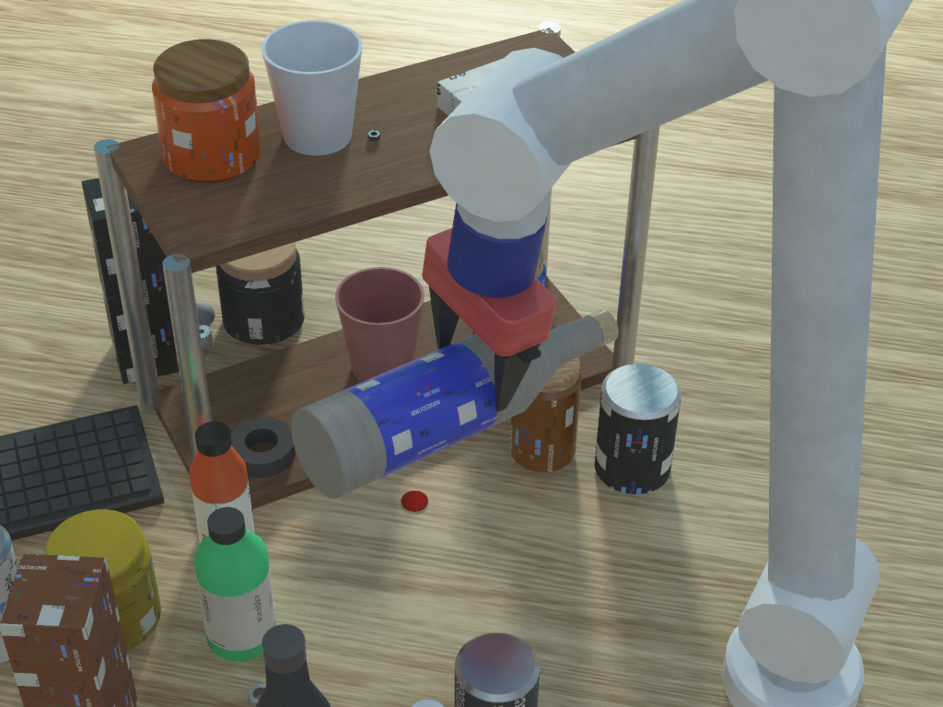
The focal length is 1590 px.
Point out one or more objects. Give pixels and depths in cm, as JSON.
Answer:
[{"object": "bottle", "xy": [424, 407], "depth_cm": 125.2}]

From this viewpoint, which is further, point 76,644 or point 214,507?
point 214,507

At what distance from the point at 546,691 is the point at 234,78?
0.578 m

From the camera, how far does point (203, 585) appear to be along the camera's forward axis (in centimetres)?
131.5

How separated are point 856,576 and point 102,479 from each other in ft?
2.304

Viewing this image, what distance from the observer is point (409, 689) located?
4.436ft

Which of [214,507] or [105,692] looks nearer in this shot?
[105,692]

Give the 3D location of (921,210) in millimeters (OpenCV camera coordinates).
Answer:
(527, -168, 1858)

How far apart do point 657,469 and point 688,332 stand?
0.795ft

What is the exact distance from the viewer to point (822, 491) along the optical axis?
116.1 centimetres

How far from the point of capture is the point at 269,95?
2.019m

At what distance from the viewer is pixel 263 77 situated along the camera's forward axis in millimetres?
2049

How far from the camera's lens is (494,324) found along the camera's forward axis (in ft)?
3.936

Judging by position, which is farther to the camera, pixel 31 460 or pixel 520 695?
pixel 31 460

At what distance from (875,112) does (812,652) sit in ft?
1.545

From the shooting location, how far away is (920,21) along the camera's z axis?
2.172 m

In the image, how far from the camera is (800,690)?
51.65 inches

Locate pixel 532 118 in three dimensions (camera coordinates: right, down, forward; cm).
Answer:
(4.2, -16.0, 107.9)
